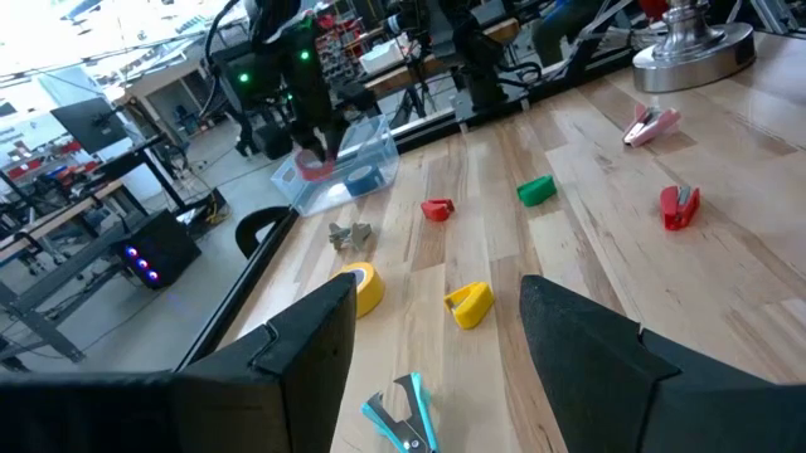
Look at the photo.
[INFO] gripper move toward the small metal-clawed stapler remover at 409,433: 8 millimetres left; 150 millimetres down; 98 millimetres forward
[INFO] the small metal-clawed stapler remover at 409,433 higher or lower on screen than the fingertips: lower
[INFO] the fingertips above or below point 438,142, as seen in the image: below
